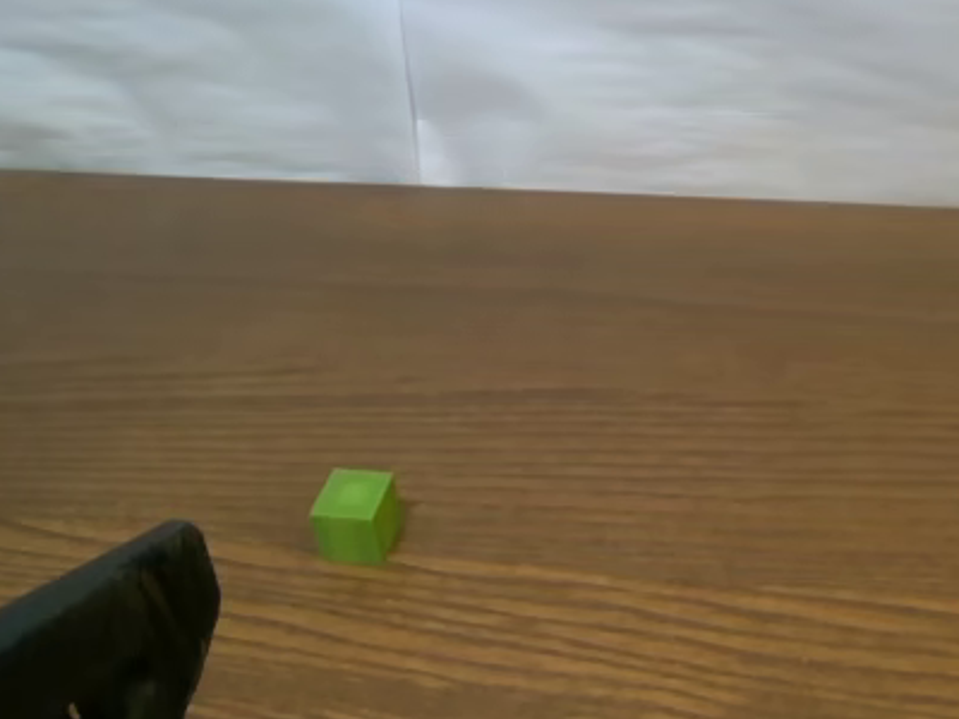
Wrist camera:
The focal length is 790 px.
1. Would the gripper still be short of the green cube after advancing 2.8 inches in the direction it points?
yes
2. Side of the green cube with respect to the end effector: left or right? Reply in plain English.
The green cube is positioned to the gripper's left.
